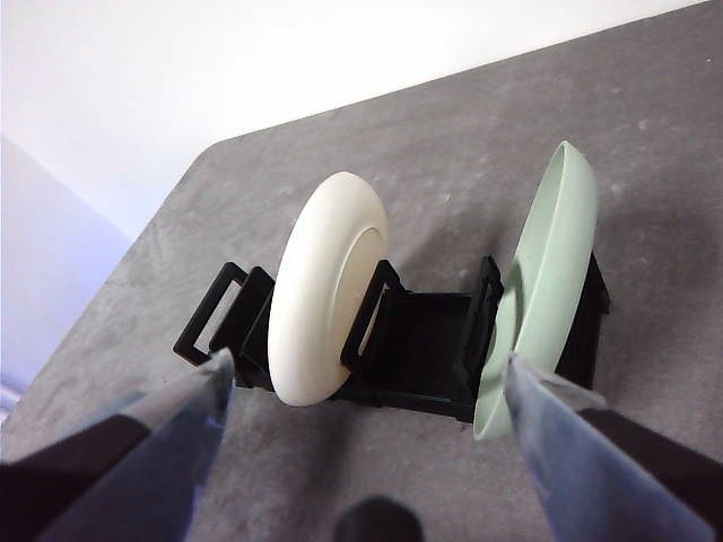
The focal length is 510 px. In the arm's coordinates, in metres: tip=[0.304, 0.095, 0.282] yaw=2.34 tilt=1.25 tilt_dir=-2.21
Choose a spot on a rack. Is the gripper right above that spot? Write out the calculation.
Rack: pixel (417, 339)
Where the gripper would land: below the image
Gap right in the image ≈ -0.074 m
Gap up in the image ≈ 0.231 m
Image right, in the arm's axes = (cos(yaw), sin(yaw)) = (cos(2.34), sin(2.34)) = (-0.696, 0.718)
Image up, in the arm's axes = (-sin(yaw), cos(yaw)) = (-0.718, -0.696)
Move = gap right * image right + gap up * image up = -0.074 * (-0.696, 0.718) + 0.231 * (-0.718, -0.696) = (-0.114, -0.214) m
Target = tip + move = (0.304, 0.095) + (-0.114, -0.214) = (0.190, -0.119) m
Length of the move = sqrt((-0.114)^2 + (-0.214)^2) = 0.242 m
Lined up (within 0.02 m)? 0.242 >= 0.02, so no
